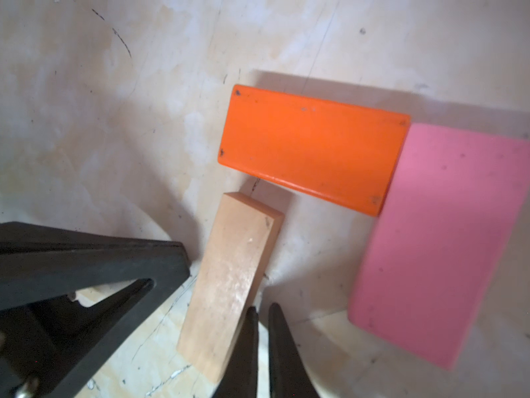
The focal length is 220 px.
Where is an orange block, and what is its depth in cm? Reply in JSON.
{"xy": [313, 148], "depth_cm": 7.3}
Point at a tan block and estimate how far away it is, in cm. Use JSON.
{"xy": [235, 275], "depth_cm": 8.9}
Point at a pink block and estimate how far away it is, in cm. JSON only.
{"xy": [438, 240], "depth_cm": 6.1}
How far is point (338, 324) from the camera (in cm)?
8.6
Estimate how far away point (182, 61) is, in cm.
11.1
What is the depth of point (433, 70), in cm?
7.1
